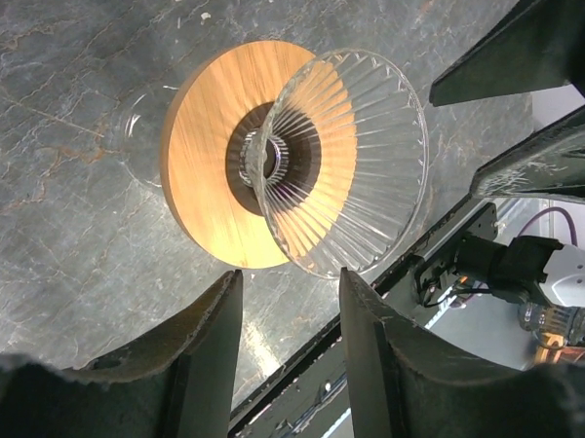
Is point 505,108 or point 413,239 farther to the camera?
point 505,108

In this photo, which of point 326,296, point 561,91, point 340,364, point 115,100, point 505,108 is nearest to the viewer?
point 115,100

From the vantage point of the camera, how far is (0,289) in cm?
28.8

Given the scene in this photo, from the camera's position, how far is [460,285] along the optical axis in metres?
0.652

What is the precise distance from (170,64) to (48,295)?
0.194m

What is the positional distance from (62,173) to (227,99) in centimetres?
16.3

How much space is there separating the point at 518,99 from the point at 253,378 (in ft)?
1.873

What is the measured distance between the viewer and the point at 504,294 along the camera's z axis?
1.822ft

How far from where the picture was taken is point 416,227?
569 millimetres

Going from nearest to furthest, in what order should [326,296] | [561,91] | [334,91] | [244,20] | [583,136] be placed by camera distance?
[583,136]
[334,91]
[244,20]
[326,296]
[561,91]

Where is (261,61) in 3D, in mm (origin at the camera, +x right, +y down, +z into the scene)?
(-15, -77, 205)

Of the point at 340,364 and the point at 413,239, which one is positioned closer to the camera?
the point at 340,364

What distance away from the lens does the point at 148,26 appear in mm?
306

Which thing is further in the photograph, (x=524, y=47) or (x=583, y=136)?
(x=524, y=47)

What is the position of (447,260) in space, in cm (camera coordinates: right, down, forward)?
(22.7, 6.1, 61.7)

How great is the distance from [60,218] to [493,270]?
523 mm

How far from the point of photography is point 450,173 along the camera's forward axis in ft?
1.928

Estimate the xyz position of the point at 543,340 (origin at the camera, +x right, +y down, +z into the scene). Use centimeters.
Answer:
(55.9, 27.1, 92.4)

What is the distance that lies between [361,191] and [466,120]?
433mm

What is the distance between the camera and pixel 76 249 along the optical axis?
0.312 metres

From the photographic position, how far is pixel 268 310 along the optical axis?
0.442 metres

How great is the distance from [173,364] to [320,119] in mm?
155

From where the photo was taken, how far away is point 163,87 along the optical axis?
322 mm
